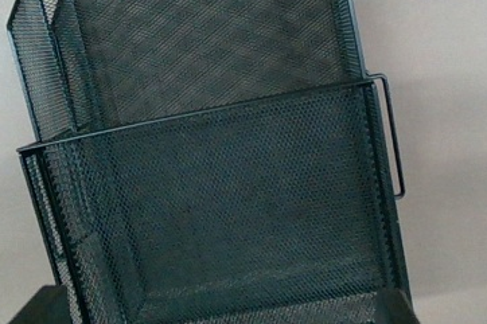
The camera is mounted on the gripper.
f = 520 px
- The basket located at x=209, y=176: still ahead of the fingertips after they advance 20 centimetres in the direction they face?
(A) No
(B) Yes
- B
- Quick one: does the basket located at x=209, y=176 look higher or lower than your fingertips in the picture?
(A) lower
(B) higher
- B
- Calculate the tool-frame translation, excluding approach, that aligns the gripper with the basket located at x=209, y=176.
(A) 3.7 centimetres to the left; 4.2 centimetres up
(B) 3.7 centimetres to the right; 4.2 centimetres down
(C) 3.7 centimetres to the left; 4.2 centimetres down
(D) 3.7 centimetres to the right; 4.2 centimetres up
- C
